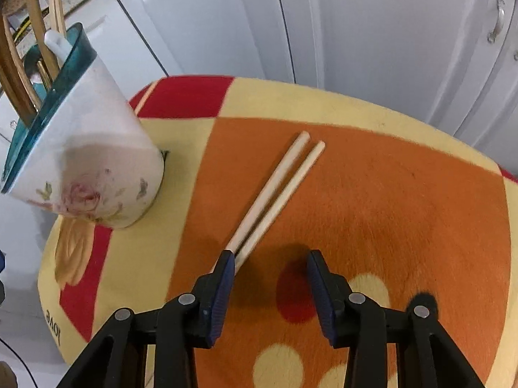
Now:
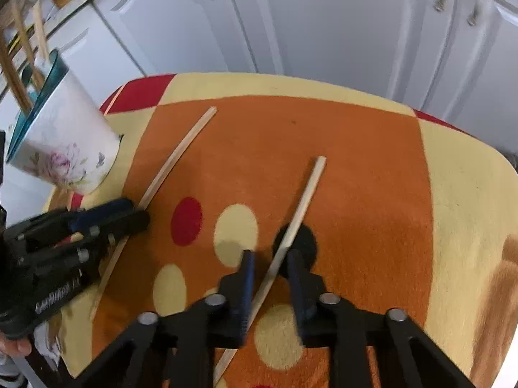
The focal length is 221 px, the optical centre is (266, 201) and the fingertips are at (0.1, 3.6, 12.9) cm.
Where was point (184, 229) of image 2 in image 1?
[297, 300]
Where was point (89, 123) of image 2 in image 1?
[125, 138]
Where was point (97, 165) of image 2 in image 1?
[137, 195]
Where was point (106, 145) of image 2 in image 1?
[149, 166]
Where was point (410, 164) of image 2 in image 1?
[499, 227]
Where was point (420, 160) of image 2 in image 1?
[505, 221]
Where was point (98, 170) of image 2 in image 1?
[139, 202]
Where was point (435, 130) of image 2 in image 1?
[513, 189]
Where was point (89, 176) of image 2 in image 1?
[126, 210]
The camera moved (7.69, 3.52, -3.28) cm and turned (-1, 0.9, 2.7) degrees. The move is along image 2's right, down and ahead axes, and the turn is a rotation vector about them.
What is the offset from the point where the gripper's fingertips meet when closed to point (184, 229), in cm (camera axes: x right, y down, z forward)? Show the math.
In image 1: (297, 300)
Lens distortion: small
With the camera's turn undone = (297, 300) rotated by (1, -0.9, -2.7) degrees = (298, 294)
Shift in x = 298 - 184 = 114 px
Pixels from centre = 298 - 266 = 32 px
Depth = (focal length · move right - pixels from centre · move ahead) / shift = (221 · 7.69 - 32 · (-3.28)) / 114 = (1699.49 - (-104.96)) / 114 = 1804.45 / 114 = 15.8 cm
Right of the camera ≈ -6.2 cm
Down from the camera ≈ 2.1 cm
Offset = (right, down, depth) - fingertips = (-6.2, 2.1, 15.8) - (0.1, 3.6, 12.9) = (-6.3, -1.5, 2.9) cm
Is that point where the fingertips would close? no
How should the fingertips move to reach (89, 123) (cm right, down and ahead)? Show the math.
In image 1: (125, 138)
Lens distortion: too large to triangulate
Depth ≈ 15.6 cm
Right of the camera ≈ -17.6 cm
Down from the camera ≈ -7.7 cm
Offset = (right, down, depth) - fingertips = (-17.6, -7.7, 15.6) - (0.1, 3.6, 12.9) = (-17.7, -11.3, 2.7) cm
Is that point where the fingertips would close? no
